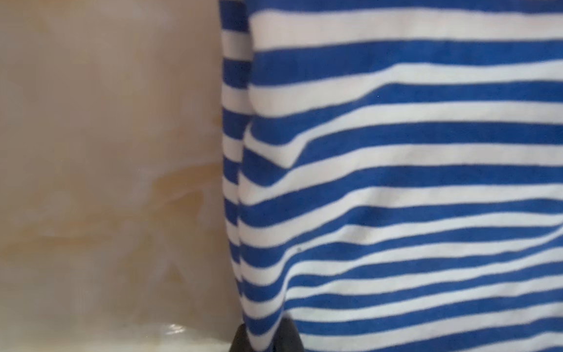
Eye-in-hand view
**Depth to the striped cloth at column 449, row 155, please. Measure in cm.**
about 8.3 cm

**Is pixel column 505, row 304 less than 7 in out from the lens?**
yes

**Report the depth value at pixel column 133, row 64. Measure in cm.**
about 7.1 cm

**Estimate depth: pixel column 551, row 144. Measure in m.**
about 0.086 m

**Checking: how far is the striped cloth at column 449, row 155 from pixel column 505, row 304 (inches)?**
about 2.3 in

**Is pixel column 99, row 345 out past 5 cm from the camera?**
yes

